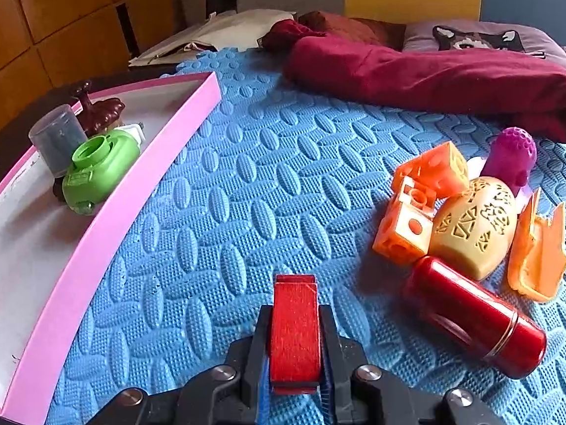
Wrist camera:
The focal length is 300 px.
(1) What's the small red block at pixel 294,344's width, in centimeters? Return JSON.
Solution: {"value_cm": 1.6}
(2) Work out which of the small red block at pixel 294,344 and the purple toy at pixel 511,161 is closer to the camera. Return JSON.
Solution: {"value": "small red block"}
